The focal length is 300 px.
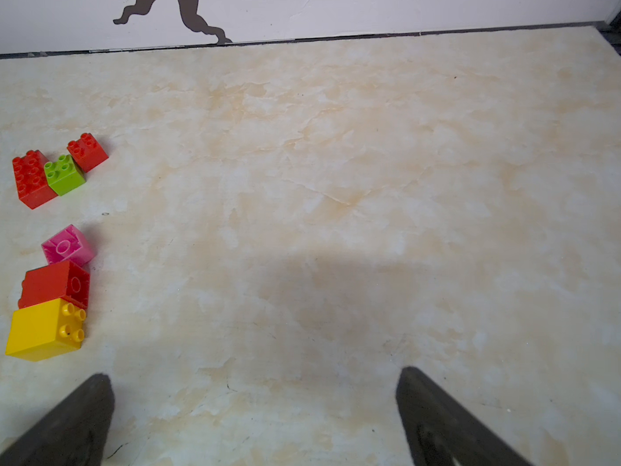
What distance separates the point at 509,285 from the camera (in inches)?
10.73

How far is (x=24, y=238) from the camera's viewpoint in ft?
0.859

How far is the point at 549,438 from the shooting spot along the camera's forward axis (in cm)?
22.5

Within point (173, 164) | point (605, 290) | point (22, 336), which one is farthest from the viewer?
point (173, 164)

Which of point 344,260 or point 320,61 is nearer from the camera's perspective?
point 344,260

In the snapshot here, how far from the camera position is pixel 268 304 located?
250 mm

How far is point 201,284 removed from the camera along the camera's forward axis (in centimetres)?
25.4

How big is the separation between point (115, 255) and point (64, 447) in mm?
235

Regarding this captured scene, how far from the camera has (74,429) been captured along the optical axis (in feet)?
0.227

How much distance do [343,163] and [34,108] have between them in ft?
1.459

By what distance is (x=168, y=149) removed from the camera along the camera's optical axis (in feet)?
1.074

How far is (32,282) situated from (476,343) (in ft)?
1.164

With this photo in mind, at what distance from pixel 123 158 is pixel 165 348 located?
0.726 feet

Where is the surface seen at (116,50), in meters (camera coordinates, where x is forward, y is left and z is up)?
(0.457, 0.341, 0.301)

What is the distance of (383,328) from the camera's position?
0.248m

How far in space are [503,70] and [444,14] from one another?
13.4cm

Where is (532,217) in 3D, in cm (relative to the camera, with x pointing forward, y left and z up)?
(30.5, -19.1, 1.4)

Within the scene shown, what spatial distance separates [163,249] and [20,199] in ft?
0.569

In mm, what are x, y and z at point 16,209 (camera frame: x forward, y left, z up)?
(277, 330, 23)

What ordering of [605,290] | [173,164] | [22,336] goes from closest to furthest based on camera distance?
[22,336]
[605,290]
[173,164]

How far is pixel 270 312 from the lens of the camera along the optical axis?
247mm

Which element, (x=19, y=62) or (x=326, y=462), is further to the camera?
(x=19, y=62)

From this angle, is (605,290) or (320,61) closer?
(605,290)
